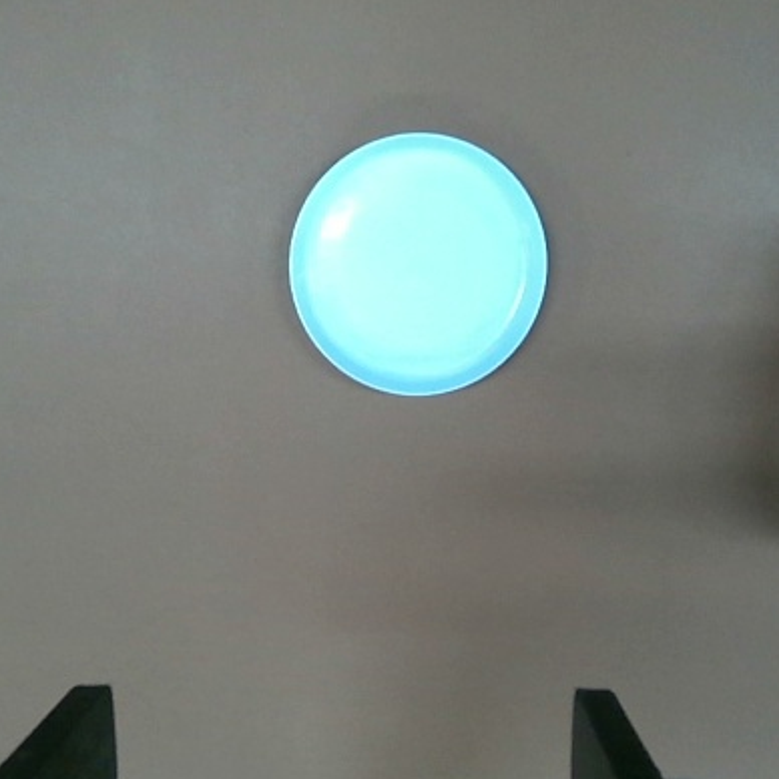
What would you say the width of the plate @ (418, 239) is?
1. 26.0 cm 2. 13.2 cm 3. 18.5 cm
3
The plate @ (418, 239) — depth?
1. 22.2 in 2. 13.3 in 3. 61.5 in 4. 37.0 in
1
